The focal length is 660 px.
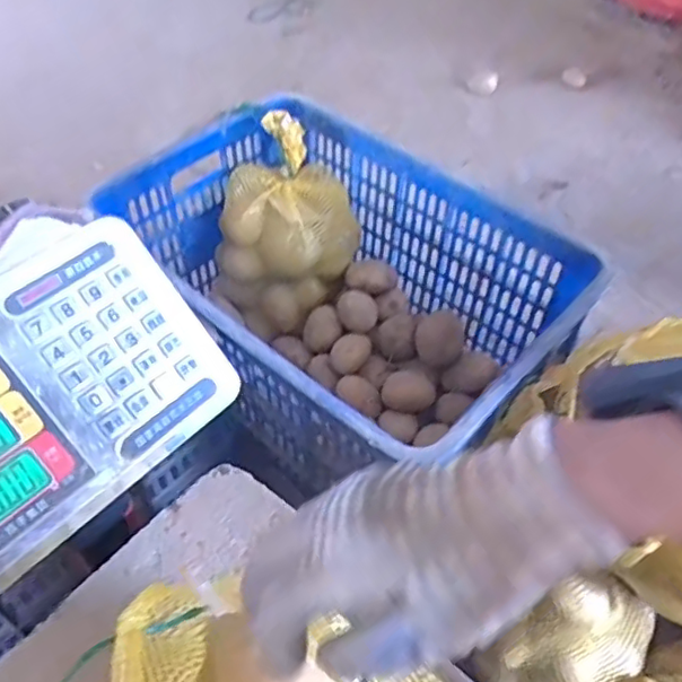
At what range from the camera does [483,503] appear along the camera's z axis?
9.24 inches

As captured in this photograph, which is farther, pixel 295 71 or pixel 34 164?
pixel 295 71

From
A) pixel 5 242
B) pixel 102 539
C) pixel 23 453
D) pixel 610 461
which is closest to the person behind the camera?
pixel 610 461

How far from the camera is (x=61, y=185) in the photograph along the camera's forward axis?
127.6 centimetres

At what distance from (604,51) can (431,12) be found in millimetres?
576

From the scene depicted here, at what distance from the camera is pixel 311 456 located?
27.72 inches

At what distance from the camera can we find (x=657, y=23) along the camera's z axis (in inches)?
68.83

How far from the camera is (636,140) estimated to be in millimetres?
1374

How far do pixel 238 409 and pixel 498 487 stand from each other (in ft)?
1.90

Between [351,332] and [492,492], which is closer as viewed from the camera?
[492,492]

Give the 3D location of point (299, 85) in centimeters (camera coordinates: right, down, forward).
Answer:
(-9.6, -59.5, 154.7)

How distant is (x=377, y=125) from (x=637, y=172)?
1.799 feet

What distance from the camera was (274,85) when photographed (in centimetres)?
153.0

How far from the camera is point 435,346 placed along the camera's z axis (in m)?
0.85

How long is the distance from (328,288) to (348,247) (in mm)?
63

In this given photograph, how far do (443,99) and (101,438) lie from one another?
1264 millimetres

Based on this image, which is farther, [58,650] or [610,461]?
[58,650]

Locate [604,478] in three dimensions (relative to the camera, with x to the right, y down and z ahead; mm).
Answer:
(91, 47, 230)

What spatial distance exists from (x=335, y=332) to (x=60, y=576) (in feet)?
1.47

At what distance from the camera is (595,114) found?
1.39 meters

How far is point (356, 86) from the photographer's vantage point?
5.124 ft

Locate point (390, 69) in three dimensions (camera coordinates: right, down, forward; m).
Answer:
(0.118, -0.654, 1.601)

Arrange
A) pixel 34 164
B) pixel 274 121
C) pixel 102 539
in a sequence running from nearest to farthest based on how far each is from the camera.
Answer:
pixel 102 539
pixel 274 121
pixel 34 164
